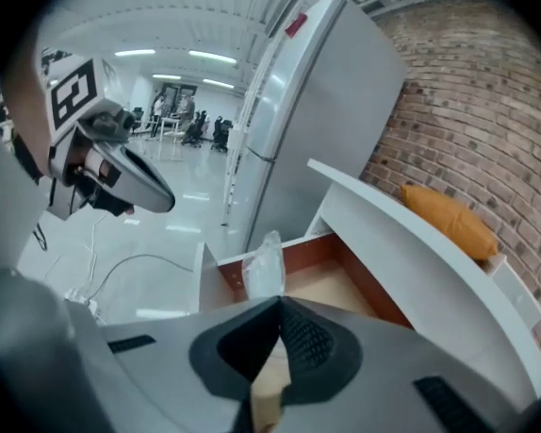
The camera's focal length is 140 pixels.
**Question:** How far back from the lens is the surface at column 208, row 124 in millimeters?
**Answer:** about 4395 mm

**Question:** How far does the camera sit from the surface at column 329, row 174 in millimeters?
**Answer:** about 185 mm

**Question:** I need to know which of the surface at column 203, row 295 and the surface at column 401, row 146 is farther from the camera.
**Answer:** the surface at column 401, row 146

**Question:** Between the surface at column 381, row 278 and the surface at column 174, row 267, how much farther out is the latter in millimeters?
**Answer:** about 782 mm

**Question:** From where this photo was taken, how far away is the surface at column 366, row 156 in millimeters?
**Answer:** about 629 mm

